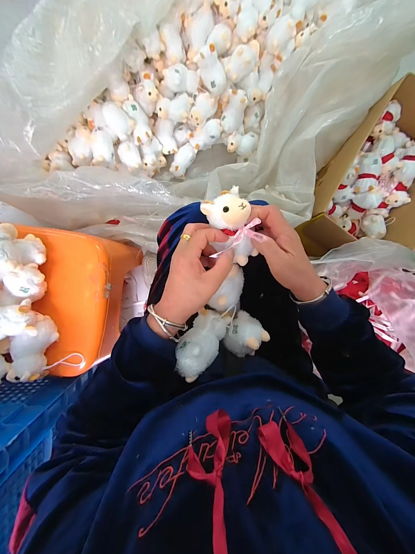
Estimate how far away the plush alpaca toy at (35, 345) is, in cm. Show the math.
Edge pixels: (41, 314), (13, 381)
True size ≈ 15.3 cm
Size in pixels = √((41 - 13)² + (381 - 314)²) = 73 px
Focal length ≈ 220 px
Depth = focal length · true size / size in pixels = 220 · 15.3 / 73 = 46.1 cm
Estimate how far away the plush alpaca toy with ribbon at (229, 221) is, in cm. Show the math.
Edge pixels: (219, 194), (245, 265)
True size ≈ 10.8 cm
Size in pixels = √((245 - 219)² + (265 - 194)²) = 76 px
Depth = focal length · true size / size in pixels = 220 · 10.8 / 76 = 31.3 cm
